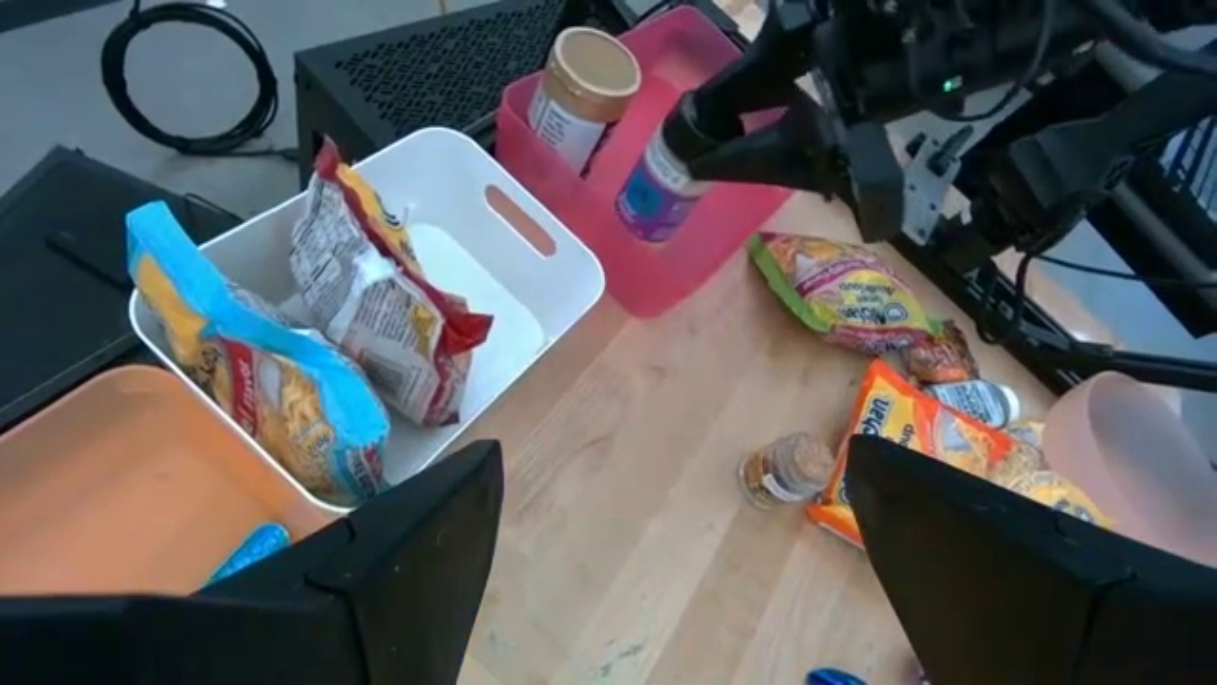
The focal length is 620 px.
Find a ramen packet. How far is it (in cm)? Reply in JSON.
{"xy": [276, 377], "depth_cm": 22.8}
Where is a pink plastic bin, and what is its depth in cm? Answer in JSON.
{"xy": [681, 48], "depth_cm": 56.8}
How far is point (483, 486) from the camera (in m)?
0.10
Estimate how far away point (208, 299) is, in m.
0.21
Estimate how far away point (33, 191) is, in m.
0.65
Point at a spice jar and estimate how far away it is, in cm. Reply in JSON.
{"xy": [788, 467], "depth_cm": 38.9}
